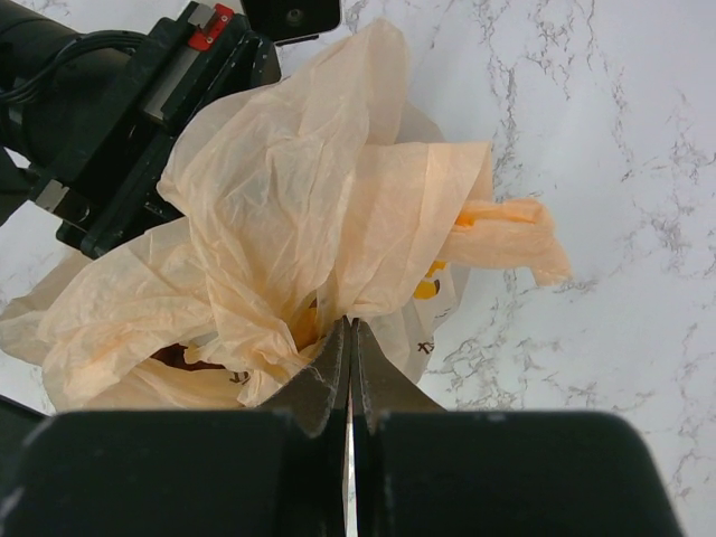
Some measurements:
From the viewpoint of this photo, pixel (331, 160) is 14.0 centimeters away.
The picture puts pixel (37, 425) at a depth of 37.7 centimeters.
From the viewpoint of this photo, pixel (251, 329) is 13.4 centimeters away.
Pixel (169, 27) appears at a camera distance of 15.8 centimeters.
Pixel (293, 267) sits 14.1 centimeters from the camera.
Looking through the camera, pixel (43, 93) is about 15.8 centimeters away.
